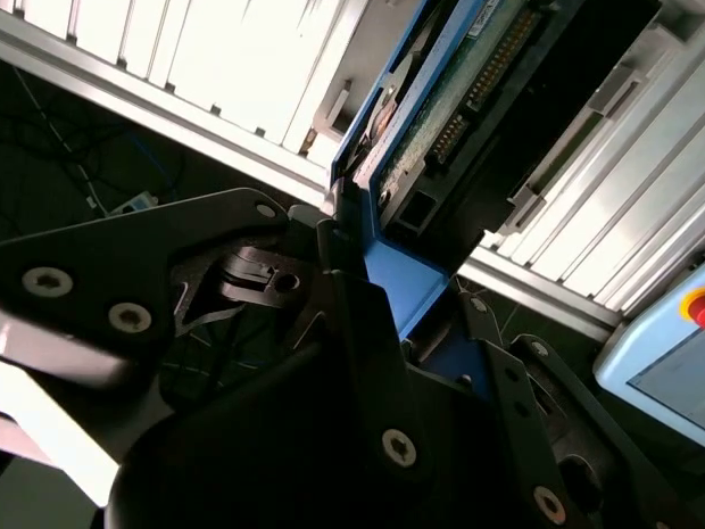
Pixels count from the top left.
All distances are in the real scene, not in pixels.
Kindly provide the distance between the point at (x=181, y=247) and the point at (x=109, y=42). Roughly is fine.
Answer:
Approx. 35 centimetres
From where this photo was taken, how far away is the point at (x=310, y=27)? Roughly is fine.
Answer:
Approx. 34 centimetres
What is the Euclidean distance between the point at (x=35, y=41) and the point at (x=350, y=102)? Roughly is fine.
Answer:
Approx. 25 centimetres
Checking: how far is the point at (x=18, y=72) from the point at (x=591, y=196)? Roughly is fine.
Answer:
Approx. 138 centimetres
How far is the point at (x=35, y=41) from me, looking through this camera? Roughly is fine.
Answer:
Approx. 34 centimetres
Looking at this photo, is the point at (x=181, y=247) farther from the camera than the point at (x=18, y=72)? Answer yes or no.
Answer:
No
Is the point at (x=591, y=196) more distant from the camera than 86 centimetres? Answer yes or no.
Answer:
No
